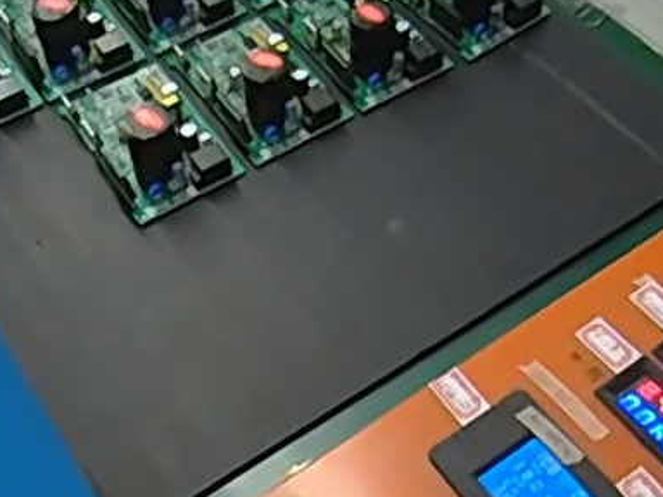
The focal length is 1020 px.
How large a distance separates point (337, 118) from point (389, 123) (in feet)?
0.108

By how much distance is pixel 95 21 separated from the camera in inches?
26.56

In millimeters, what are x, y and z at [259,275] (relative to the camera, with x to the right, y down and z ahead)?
(-40, 15, 571)

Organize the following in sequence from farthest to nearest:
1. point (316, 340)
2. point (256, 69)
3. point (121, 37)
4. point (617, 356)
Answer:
point (121, 37)
point (256, 69)
point (316, 340)
point (617, 356)

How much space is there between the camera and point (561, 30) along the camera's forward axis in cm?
67.8

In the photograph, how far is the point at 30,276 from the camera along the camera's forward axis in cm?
58.6

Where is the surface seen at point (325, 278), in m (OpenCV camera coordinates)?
(-0.003, 0.017, 0.566)

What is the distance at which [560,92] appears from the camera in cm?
64.5

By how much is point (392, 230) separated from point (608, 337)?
0.179 m

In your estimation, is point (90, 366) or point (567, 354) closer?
point (567, 354)

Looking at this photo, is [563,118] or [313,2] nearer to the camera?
[563,118]

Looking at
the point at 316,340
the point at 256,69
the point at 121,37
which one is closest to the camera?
the point at 316,340

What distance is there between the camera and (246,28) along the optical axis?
692mm

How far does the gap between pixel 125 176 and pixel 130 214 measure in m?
0.023

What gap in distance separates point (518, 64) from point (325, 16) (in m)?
0.134

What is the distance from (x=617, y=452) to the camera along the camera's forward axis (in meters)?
0.399

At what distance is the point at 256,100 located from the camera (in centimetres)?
62.6

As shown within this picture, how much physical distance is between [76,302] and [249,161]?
0.436ft

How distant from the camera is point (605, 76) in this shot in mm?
653

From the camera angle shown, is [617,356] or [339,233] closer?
[617,356]

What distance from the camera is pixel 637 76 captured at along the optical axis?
0.653 metres

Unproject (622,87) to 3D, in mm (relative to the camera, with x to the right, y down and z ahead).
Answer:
(185, -103, 646)

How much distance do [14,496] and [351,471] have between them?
1.687 m
